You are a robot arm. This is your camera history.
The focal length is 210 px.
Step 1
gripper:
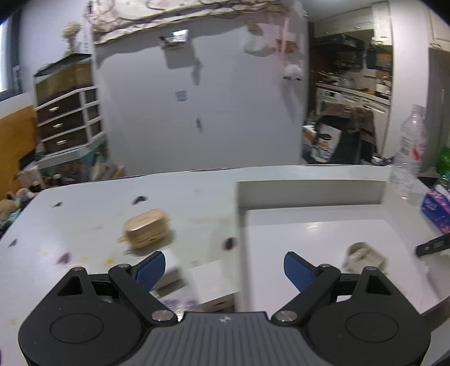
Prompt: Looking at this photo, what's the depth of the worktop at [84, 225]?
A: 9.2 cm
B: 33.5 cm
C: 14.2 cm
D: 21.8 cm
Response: B

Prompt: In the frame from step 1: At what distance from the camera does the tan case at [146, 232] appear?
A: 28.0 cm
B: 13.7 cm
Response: A

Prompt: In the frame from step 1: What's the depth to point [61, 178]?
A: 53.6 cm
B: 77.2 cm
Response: B

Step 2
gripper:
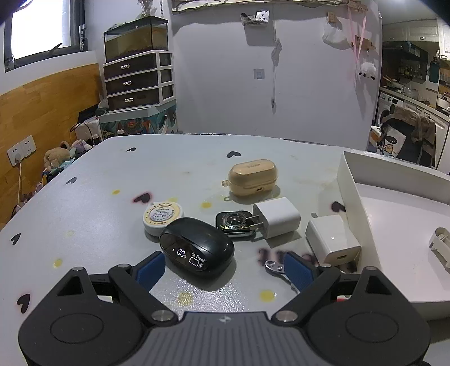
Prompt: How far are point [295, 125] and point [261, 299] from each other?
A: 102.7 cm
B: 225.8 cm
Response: A

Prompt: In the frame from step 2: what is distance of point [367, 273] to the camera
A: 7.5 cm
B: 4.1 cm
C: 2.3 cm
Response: A

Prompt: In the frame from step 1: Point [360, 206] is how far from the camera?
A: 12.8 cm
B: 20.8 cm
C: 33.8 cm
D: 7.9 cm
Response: C

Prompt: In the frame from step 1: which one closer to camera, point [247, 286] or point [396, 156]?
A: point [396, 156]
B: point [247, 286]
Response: B

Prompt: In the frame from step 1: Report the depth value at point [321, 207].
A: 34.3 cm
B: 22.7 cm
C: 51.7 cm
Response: A

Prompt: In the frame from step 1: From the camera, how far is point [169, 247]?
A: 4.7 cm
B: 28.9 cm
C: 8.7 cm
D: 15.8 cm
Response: B

